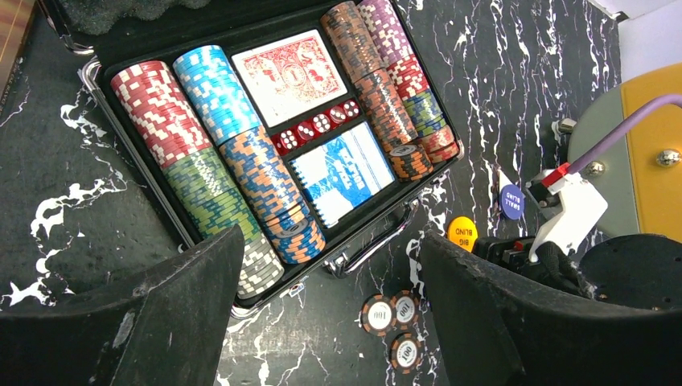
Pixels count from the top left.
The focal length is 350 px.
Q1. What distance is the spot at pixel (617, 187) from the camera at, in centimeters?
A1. ~46.1 cm.

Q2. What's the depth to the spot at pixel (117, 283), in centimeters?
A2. ~8.8 cm.

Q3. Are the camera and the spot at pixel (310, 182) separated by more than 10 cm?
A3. Yes.

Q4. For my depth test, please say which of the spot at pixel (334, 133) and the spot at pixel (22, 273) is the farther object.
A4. The spot at pixel (334, 133).

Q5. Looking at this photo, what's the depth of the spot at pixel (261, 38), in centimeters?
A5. ~29.3 cm.

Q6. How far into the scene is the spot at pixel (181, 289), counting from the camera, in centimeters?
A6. ~9.2 cm.

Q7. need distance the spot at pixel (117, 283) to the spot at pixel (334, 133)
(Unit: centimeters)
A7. ~25.4 cm.

